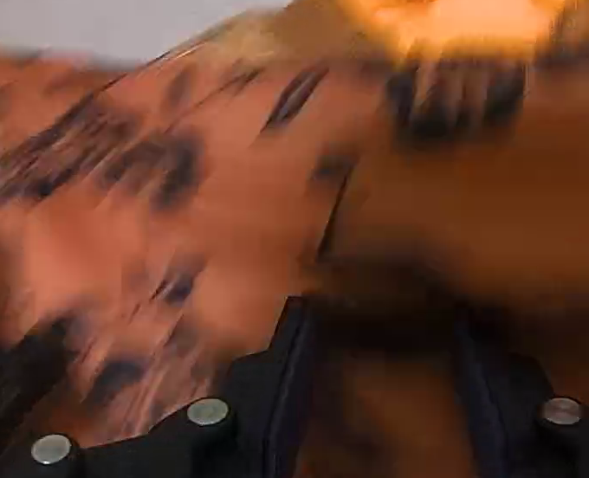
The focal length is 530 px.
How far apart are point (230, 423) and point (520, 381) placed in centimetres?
5.0

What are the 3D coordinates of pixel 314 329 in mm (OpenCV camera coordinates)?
(4, 20, 116)

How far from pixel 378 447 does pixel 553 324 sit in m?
0.046

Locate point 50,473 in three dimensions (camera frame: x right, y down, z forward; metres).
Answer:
(-0.039, 0.037, 0.072)

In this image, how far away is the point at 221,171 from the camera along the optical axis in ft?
0.553

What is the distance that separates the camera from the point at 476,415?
0.286 ft

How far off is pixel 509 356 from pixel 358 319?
0.132 feet

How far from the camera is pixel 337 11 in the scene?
0.614ft

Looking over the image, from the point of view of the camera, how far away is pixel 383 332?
12.1 centimetres

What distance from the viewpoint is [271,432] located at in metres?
0.085

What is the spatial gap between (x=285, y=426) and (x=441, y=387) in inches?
1.49

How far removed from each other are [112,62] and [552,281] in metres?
0.271

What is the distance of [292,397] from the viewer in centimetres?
9.7

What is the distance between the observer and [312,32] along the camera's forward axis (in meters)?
0.190

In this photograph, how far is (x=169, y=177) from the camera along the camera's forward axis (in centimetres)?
17.7

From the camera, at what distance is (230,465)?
0.080 meters

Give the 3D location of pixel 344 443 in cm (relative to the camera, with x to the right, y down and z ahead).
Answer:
(1.0, 4.6, 11.4)
